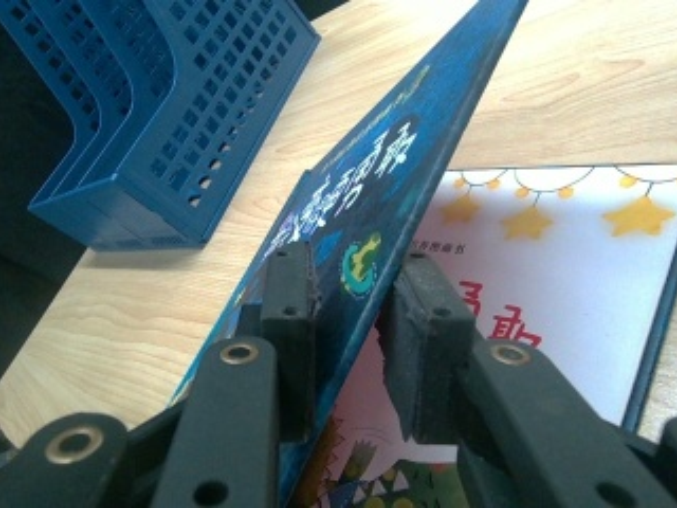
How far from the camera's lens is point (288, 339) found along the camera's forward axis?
0.077m

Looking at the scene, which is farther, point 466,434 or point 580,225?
point 580,225

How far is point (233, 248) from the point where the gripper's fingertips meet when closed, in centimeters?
24.0

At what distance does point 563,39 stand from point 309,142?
181 millimetres

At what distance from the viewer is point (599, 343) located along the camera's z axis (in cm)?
15.3

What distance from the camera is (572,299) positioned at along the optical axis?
166 millimetres

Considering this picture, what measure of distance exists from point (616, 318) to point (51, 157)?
1298 mm

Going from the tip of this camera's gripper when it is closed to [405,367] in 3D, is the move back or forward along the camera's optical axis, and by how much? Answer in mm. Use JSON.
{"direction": "back", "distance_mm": 29}

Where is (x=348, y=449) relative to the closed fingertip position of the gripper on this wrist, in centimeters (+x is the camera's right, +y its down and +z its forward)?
(0.2, 7.0, 7.2)

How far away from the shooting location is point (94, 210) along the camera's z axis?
400 mm

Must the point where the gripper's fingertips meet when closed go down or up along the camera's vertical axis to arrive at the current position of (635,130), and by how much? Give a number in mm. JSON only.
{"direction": "up", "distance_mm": 58}

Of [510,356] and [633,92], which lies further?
[633,92]

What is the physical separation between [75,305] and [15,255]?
0.775 meters

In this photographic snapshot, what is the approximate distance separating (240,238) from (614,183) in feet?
0.788

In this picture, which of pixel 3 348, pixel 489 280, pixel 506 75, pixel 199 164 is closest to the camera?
pixel 489 280

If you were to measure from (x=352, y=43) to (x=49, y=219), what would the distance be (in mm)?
369

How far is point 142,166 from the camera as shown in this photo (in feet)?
1.104

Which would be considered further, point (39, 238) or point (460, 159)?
point (39, 238)

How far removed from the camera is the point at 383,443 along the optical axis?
0.580 feet

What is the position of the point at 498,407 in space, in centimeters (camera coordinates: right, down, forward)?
(2.2, 2.1, 6.4)

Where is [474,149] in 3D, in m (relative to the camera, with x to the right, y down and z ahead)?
(0.069, -0.053, 0.240)

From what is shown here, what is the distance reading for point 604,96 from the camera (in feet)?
0.686

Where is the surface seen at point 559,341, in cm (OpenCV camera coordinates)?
(7.5, 3.0, 16.0)

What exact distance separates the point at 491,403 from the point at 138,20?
47.3 cm

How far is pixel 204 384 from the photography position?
65 mm

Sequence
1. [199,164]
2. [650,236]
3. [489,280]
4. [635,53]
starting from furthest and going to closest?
[199,164] > [635,53] > [489,280] > [650,236]

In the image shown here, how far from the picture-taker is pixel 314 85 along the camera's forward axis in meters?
0.418
